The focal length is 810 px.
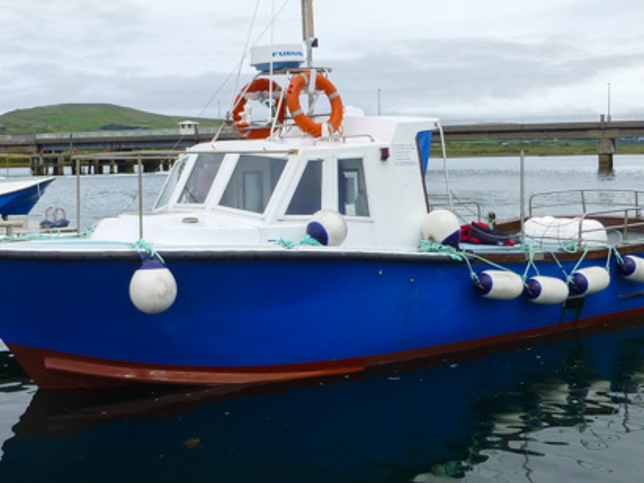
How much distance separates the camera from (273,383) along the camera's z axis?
8.84 m

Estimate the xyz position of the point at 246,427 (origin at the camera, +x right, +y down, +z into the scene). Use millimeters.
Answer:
(-727, 1785, 7791)

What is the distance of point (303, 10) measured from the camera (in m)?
10.5

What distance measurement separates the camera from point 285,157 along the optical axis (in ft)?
30.0

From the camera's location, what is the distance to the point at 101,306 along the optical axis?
767 cm

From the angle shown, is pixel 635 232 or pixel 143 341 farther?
pixel 635 232

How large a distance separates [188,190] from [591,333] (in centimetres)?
627

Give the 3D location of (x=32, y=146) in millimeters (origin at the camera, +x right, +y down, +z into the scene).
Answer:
(-24009, -7864, 65463)

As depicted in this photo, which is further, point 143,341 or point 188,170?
point 188,170

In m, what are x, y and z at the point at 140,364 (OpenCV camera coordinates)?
(-1.85, 1.25, 8.15)

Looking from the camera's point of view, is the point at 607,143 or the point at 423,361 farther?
the point at 607,143

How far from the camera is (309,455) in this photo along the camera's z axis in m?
7.21

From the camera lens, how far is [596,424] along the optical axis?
8.31 m

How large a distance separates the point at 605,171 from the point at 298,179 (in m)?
64.8

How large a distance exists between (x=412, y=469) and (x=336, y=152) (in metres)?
3.79

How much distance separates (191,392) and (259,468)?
1851 millimetres

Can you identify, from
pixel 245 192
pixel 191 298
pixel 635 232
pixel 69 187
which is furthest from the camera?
pixel 69 187

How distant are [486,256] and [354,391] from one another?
2515mm

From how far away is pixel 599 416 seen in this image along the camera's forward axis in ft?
28.1

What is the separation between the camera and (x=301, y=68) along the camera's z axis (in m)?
10.1

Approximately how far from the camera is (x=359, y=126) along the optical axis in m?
10.2

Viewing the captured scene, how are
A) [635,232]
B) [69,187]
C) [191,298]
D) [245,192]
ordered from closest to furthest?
[191,298] < [245,192] < [635,232] < [69,187]

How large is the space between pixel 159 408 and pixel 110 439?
2.78 feet
